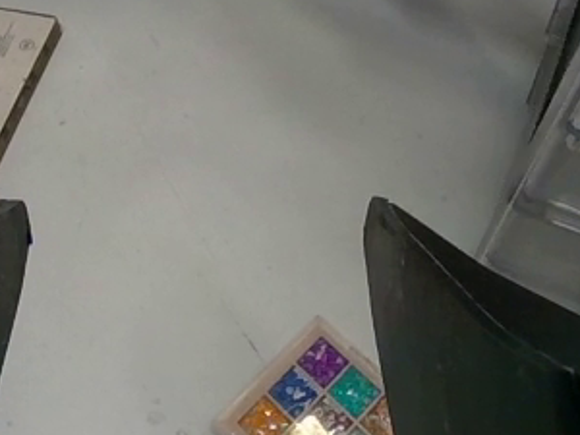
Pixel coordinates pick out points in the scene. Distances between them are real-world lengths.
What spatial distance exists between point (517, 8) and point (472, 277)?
403mm

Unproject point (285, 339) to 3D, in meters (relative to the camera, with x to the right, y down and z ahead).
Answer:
(-0.003, 0.057, 0.372)

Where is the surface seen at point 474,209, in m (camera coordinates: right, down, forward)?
(0.095, -0.005, 0.405)

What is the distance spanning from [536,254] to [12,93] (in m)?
0.293

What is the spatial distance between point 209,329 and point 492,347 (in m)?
0.298

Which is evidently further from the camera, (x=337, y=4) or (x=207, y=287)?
(x=337, y=4)

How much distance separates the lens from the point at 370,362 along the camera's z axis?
0.365 m

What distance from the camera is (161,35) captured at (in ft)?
1.503

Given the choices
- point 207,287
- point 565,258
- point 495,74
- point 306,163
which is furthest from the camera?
point 495,74

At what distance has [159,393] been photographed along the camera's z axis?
14.16 inches

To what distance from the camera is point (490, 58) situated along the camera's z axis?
17.73 inches

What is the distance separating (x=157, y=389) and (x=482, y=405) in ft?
0.954

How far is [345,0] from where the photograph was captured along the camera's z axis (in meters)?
0.470

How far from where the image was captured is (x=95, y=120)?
1.407ft

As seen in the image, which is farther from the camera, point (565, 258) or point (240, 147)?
point (240, 147)

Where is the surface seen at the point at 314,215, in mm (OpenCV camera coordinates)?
(12, -2, 403)

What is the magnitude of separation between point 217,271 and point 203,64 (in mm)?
134

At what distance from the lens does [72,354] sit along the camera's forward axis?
36.7 cm

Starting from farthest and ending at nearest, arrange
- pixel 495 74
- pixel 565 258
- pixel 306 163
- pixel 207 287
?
pixel 495 74
pixel 306 163
pixel 207 287
pixel 565 258

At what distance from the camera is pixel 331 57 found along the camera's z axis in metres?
0.450

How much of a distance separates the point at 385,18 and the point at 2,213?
0.372 meters

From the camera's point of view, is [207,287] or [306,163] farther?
[306,163]

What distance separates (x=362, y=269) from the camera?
38.9 centimetres
